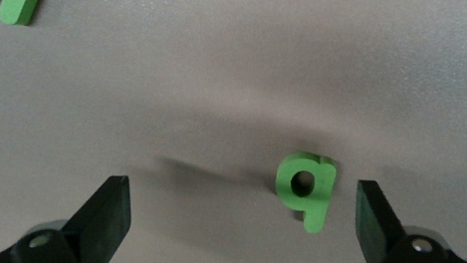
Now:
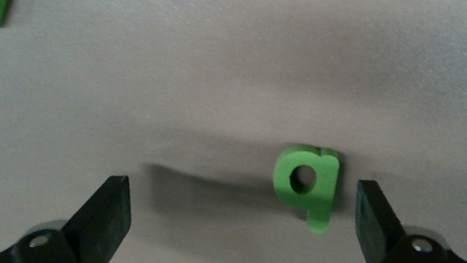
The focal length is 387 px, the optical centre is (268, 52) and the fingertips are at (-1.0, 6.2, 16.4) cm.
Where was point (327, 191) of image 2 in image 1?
[324, 194]
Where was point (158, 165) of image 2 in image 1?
[168, 162]
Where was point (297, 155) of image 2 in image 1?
[298, 162]
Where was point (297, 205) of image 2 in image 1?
[295, 207]
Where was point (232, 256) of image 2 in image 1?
[231, 250]
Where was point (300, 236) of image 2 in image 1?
[296, 235]
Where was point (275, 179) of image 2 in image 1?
[277, 183]
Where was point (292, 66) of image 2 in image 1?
[297, 78]
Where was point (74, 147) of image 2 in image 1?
[89, 142]
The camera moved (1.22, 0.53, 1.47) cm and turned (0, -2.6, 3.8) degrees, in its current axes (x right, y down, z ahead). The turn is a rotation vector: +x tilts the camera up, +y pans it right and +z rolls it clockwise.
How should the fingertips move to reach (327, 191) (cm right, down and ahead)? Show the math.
In image 1: (324, 194)
Lens distortion: small
With the camera's turn undone = (324, 194) rotated by (0, 2.6, -3.8) degrees = (351, 191)
Shift in x = 351 - 327 = 24 px
Pixels from centre = 351 - 268 = 83 px
Depth = (focal length · move right - pixels from centre · move ahead) / shift = (387 · 1.22 - 83 · 1.47) / 24 = (472.14 - 122.01) / 24 = 350.13 / 24 = 14.6 cm
Right of the camera = (x - centre x) · depth / focal length = (327 - 268) · 14.6 / 387 = 2.2 cm
Down from the camera = (y - centre y) · depth / focal length = (191 - 52) · 14.6 / 387 = 5.2 cm
Offset = (right, down, depth) - fingertips = (2.2, 5.2, 14.6) - (-1.0, 6.2, 16.4) = (3.2, -1.0, -1.8) cm
Between the fingers? maybe
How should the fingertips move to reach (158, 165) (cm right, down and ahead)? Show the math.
In image 1: (168, 162)
Lens distortion: small
With the camera's turn undone = (168, 162) rotated by (0, 2.6, -3.8) degrees = (194, 167)
Shift in x = 194 - 158 = 36 px
Pixels from centre = 194 - 268 = -74 px
Depth = (focal length · move right - pixels from centre · move ahead) / shift = (387 · 1.22 - (-74) · 1.47) / 36 = (472.14 - (-108.78)) / 36 = 580.92 / 36 = 16.1 cm
Right of the camera = (x - centre x) · depth / focal length = (158 - 268) · 16.1 / 387 = -4.6 cm
Down from the camera = (y - centre y) · depth / focal length = (165 - 52) · 16.1 / 387 = 4.7 cm
Offset = (right, down, depth) - fingertips = (-4.6, 4.7, 16.1) - (-1.0, 6.2, 16.4) = (-3.6, -1.5, -0.3) cm
Between the fingers? maybe
